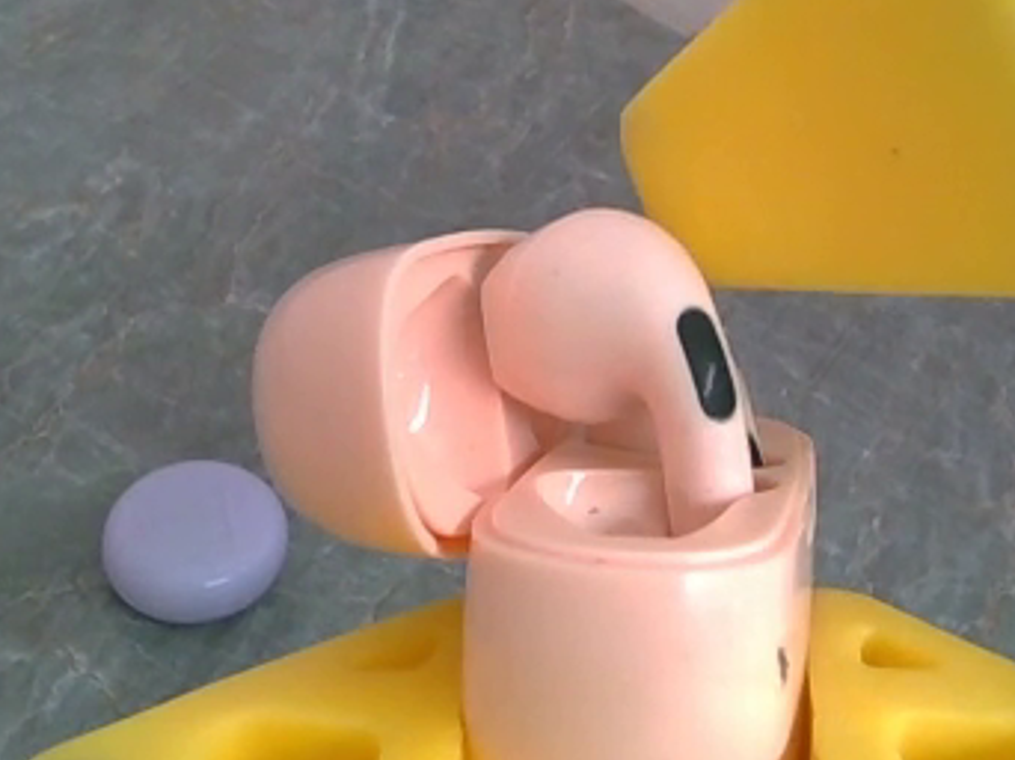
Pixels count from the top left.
Answer: to be horizontally centred in the photo, the lavender disc moves right.
If the robot picked up the lavender disc, it would carry it to the salmon-pink case located at (630, 699) by moving it to the right in the frame.
the lavender disc is the destination; in depth from the camera, the salmon-pink case located at (630, 699) goes farther
